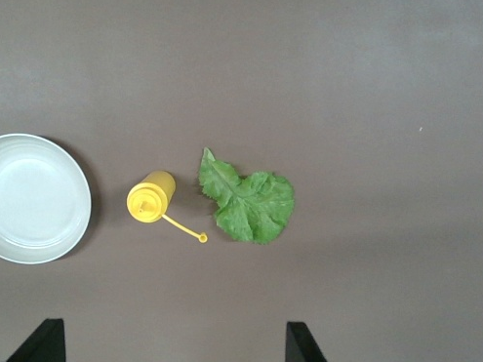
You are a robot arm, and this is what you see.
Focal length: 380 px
Suppose the camera were aimed squarely at the green lettuce leaf. Which way, right or left, should it pan to center the yellow squeeze bottle at 150,198?

left

If an outpainting tool extended the scene outward past the yellow squeeze bottle at 150,198, away from the green lettuce leaf, which border would grow, right or left?

left

